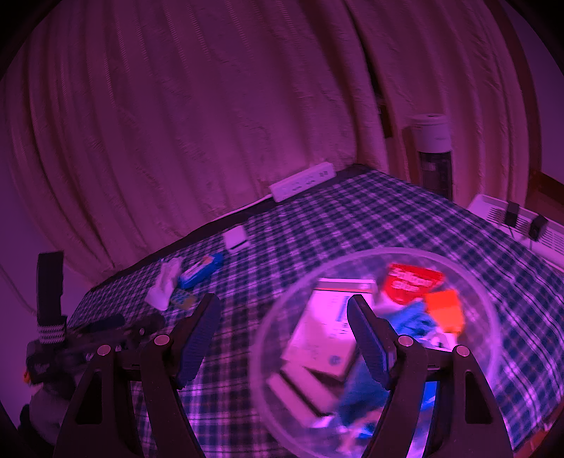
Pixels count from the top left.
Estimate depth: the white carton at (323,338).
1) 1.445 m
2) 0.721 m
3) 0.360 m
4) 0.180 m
4) 0.180 m
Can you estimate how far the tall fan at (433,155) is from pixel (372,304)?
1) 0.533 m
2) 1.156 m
1) 0.533 m
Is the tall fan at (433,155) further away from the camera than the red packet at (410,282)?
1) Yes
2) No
1) Yes
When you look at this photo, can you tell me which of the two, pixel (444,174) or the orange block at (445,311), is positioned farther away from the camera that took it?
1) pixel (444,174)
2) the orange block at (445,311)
1) pixel (444,174)
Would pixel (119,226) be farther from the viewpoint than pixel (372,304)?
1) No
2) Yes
2) Yes
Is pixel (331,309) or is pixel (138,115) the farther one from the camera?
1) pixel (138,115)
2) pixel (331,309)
1) pixel (138,115)
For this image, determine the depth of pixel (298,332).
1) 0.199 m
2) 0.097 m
1) 0.199 m
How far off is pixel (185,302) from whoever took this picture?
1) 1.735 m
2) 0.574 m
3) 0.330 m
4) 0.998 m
3) 0.330 m
